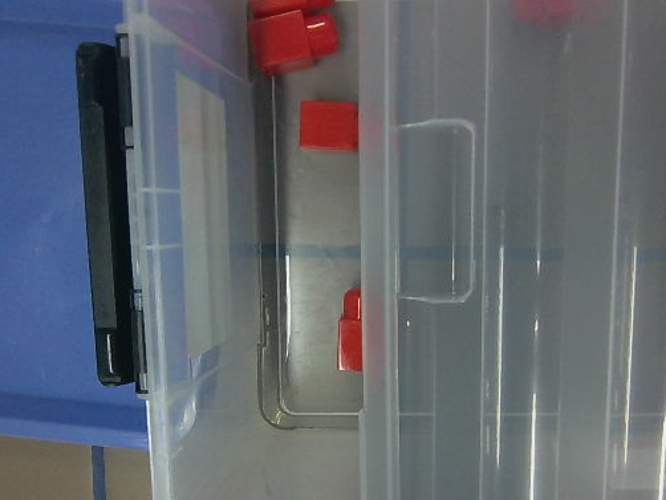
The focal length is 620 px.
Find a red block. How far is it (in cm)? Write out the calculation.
Pixel: (327, 122)
Opposite edges: (328, 148), (330, 102)
Size in pixels = √((330 - 328)² + (148 - 102)²) = 46 px
Physical size ≈ 3.0 cm
Depth = focal length × physical size / size in pixels = 620 × 3.0 / 46 = 40.4 cm
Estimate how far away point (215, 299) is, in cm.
37.0
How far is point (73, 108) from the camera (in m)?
0.453
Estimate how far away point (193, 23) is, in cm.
33.2
